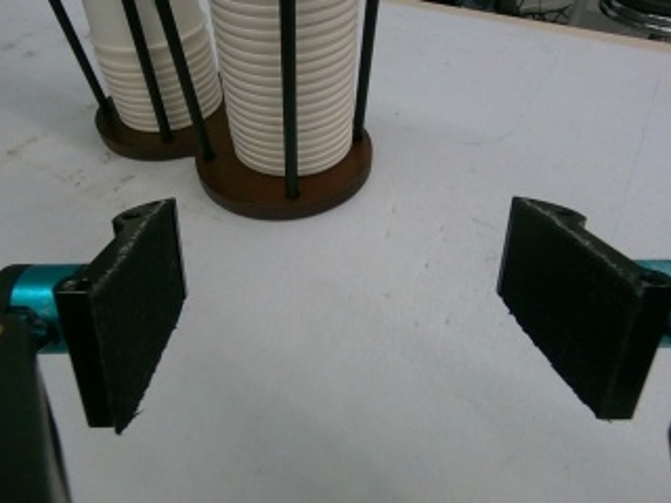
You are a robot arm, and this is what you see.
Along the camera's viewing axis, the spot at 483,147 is 29 cm out.
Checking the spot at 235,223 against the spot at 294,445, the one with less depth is the spot at 294,445.
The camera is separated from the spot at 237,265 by 23 cm.
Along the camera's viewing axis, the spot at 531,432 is 17 cm out.
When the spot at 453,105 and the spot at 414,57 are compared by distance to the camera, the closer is the spot at 453,105.
